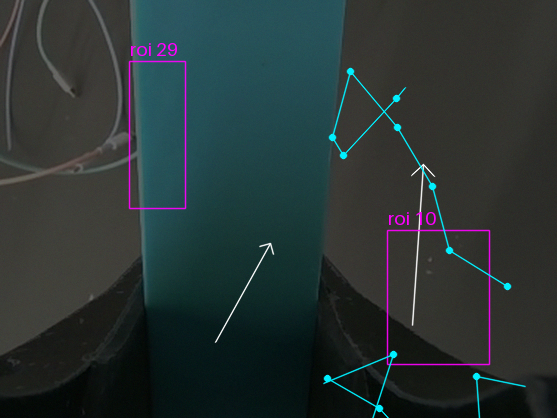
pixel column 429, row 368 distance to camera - 7 centimeters.
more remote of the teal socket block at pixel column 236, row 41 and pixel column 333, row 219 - Pixel column 333, row 219.
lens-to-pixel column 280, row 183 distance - 9 centimeters.
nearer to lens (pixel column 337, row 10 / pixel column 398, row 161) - Pixel column 337, row 10.
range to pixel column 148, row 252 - 10 centimeters.
